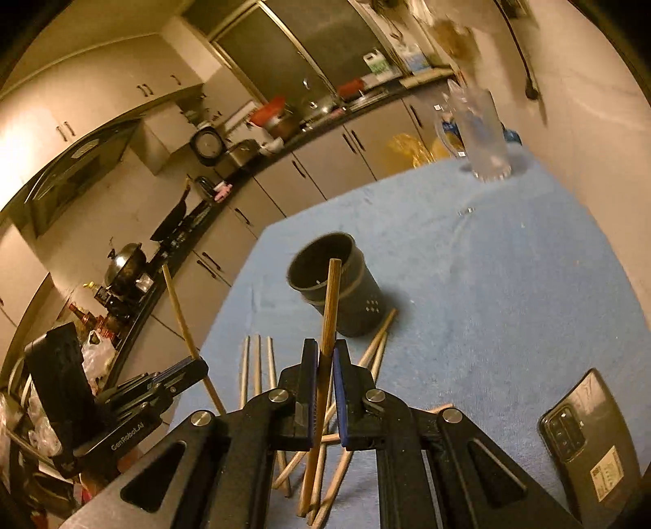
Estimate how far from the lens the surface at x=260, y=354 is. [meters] It's roughly 0.369 meters from the lens.
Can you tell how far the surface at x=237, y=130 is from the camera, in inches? It's about 71.5 inches away.
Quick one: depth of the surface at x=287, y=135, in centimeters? 160.0 centimeters from the camera.
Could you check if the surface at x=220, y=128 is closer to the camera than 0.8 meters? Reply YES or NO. NO
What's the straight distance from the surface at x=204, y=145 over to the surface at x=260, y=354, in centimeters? The distance is about 178.2 centimeters.
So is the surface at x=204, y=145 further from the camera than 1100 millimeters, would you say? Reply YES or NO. YES
